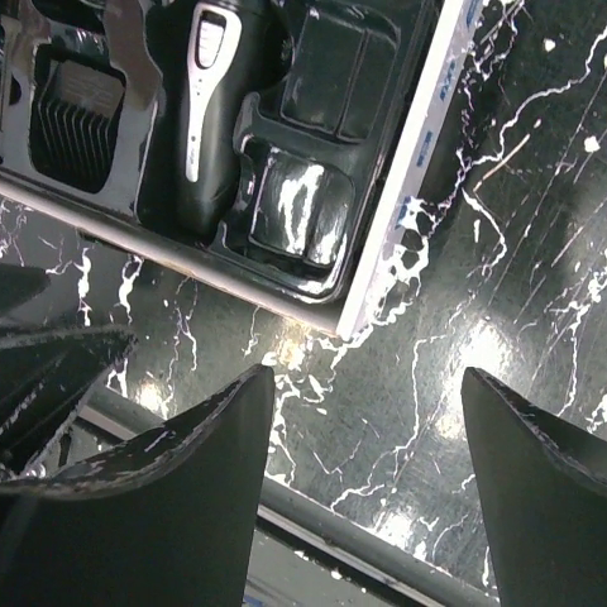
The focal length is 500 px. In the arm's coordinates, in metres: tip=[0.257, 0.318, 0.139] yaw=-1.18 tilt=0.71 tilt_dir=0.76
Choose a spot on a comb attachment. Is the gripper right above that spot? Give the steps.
Comb attachment: pixel (75, 108)
Where the gripper would land: (437, 297)
Gap right in the image ≈ -0.172 m
Gap up in the image ≈ 0.097 m
Image right, in the arm's axes = (cos(yaw), sin(yaw)) = (cos(-1.18), sin(-1.18)) = (0.381, -0.925)
Image up, in the arm's axes = (-sin(yaw), cos(yaw)) = (0.925, 0.381)
Move = gap right × image right + gap up × image up = -0.172 × (0.381, -0.925) + 0.097 × (0.925, 0.381) = (0.024, 0.196) m
New position = tip + move = (0.257, 0.318) + (0.024, 0.196) = (0.281, 0.514) m
Length of the move = √(0.024² + 0.196²) = 0.197 m
Lined up (within 0.02 m)? 0.197 ≥ 0.02, so no
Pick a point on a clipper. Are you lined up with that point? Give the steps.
Clipper: pixel (208, 114)
Where the gripper would land: (437, 297)
Gap right in the image ≈ -0.096 m
Gap up in the image ≈ 0.089 m
Image right, in the arm's axes = (cos(yaw), sin(yaw)) = (cos(-1.18), sin(-1.18)) = (0.381, -0.925)
Image up, in the arm's axes = (-sin(yaw), cos(yaw)) = (0.925, 0.381)
Move = gap right × image right + gap up × image up = -0.096 × (0.381, -0.925) + 0.089 × (0.925, 0.381) = (0.046, 0.123) m
New position = tip + move = (0.257, 0.318) + (0.046, 0.123) = (0.303, 0.441) m
Length of the move = √(0.046² + 0.123²) = 0.131 m
Lined up (within 0.02 m)? 0.131 ≥ 0.02, so no
